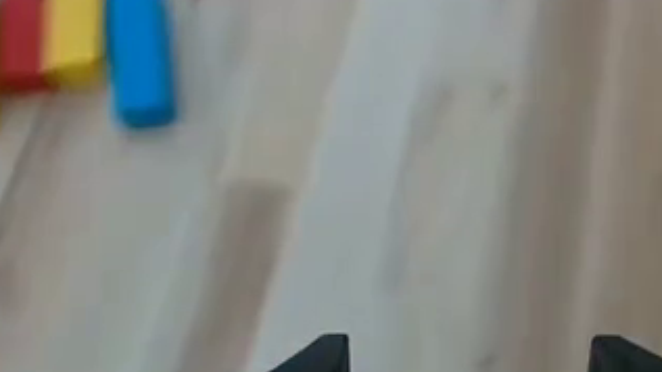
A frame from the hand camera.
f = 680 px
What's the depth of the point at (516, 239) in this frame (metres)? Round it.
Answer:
0.29
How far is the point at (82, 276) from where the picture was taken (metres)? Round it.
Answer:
0.30
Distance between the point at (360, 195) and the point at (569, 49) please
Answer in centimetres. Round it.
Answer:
13
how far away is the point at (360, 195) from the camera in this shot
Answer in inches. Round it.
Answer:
12
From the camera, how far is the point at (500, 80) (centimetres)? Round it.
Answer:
33
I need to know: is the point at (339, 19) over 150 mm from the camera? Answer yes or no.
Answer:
Yes
